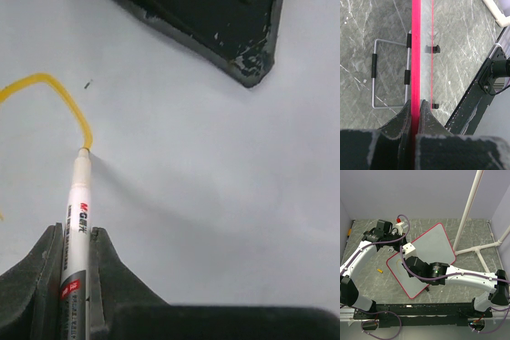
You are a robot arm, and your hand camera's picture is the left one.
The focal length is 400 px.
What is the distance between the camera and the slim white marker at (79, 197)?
0.14 m
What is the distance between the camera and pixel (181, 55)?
0.15 m
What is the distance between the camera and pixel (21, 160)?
0.16 m
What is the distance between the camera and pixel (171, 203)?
0.20 m
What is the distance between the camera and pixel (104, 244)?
0.11 m
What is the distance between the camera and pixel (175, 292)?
0.27 m
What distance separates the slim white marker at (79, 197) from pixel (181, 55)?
0.06 m
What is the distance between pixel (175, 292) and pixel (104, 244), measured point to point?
0.17 m
